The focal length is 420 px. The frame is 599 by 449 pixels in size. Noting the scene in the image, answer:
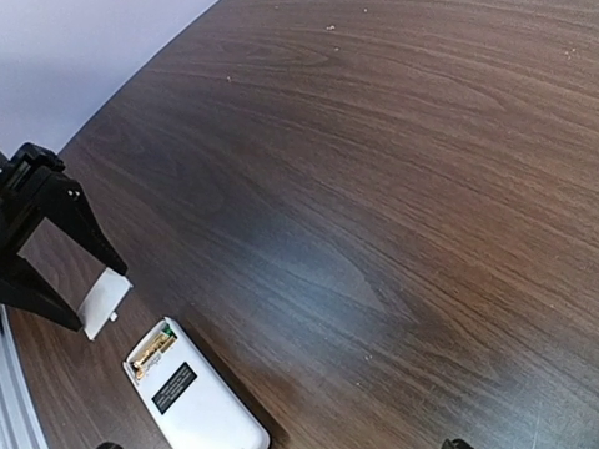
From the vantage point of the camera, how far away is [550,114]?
0.28m

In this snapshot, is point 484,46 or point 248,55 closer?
point 484,46

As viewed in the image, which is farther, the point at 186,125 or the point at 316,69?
the point at 186,125

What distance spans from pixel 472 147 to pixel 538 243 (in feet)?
0.30

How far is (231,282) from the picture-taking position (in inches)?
12.31

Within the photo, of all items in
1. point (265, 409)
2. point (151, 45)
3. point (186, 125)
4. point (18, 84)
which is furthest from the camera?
point (151, 45)

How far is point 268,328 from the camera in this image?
27.6 cm

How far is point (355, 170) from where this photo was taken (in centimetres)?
32.6

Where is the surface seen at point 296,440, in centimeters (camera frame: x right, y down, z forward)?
(-0.1, 12.5, 22.4)

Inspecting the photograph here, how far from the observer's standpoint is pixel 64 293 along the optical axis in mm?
401

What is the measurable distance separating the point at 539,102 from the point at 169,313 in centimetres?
33.9

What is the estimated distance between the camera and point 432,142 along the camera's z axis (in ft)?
1.02

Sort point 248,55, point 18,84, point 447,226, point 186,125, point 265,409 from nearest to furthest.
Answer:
point 265,409, point 447,226, point 186,125, point 248,55, point 18,84

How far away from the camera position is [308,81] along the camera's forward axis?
42.5cm

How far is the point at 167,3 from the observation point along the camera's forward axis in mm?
700

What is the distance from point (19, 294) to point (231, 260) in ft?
0.53

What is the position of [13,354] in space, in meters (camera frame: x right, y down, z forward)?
(-0.322, 0.145, 0.385)

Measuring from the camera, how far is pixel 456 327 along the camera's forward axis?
0.23 meters

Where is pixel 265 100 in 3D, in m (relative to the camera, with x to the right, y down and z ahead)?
(-0.036, -0.132, 0.437)

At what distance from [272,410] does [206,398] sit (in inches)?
1.66

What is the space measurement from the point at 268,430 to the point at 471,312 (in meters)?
0.14

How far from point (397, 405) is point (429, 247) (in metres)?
0.10

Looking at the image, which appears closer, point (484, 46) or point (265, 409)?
point (265, 409)
